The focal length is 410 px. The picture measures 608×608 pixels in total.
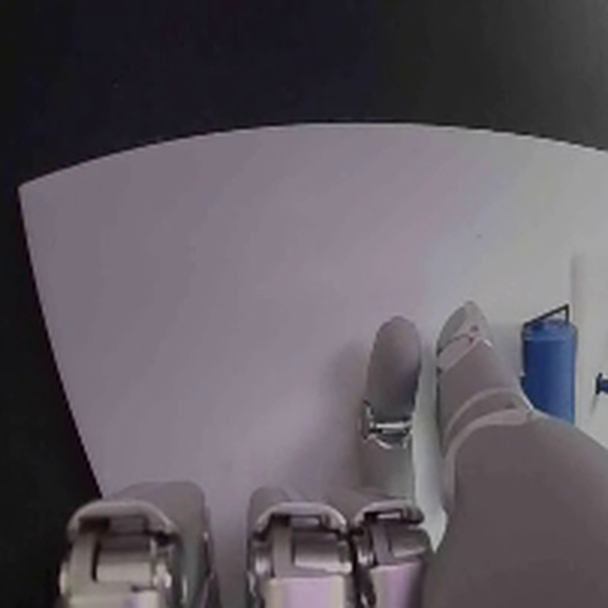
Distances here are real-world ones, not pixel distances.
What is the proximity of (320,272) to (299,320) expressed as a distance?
0.044ft

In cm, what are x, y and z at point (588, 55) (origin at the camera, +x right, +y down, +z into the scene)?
(16.0, -13.9, 20.2)

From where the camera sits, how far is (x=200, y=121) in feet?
0.365

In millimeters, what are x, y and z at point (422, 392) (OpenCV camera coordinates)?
(44, 26, 144)

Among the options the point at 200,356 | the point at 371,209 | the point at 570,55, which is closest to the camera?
the point at 200,356

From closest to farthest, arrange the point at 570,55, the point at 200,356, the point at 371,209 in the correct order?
the point at 200,356 < the point at 371,209 < the point at 570,55

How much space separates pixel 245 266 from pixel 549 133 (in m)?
0.167

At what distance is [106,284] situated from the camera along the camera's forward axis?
0.325 ft

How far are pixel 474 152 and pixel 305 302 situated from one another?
3.54 inches

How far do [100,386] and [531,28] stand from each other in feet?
0.711

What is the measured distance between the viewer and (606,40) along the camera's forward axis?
21.5cm

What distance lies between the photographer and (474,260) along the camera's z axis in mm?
156

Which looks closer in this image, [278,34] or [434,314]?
[278,34]

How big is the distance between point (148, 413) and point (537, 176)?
0.182m

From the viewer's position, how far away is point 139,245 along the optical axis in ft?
0.337

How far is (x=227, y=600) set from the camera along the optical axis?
0.110 meters

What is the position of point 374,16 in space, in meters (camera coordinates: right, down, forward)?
(0.018, -0.082, 0.135)

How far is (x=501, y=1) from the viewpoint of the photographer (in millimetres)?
163

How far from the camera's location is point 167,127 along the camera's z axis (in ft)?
0.352

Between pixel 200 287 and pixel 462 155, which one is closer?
pixel 200 287

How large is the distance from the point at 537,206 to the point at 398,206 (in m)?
0.087

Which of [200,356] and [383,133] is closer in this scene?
[200,356]

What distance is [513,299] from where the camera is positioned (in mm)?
168
